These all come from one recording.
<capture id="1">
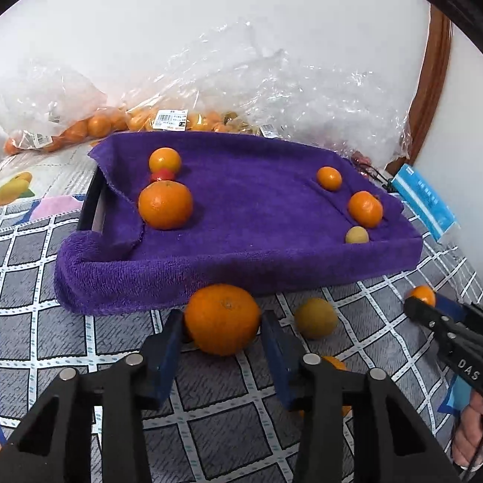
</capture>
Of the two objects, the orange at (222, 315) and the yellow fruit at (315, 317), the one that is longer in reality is the orange.
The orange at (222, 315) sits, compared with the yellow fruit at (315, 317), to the left in the photo.
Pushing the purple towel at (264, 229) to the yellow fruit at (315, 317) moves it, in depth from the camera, closer
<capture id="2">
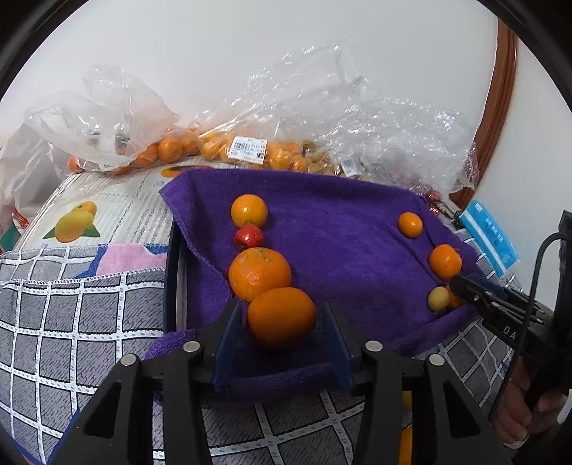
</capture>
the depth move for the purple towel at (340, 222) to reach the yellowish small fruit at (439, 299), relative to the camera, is closer
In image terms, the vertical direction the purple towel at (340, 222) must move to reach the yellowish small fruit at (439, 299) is down.
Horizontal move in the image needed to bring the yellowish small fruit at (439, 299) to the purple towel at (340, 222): left.
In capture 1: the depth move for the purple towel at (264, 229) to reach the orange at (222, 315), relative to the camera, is closer
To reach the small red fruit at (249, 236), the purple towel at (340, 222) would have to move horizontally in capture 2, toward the left.
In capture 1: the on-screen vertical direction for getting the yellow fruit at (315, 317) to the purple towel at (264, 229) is up
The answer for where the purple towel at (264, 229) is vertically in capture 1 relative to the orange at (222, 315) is up.
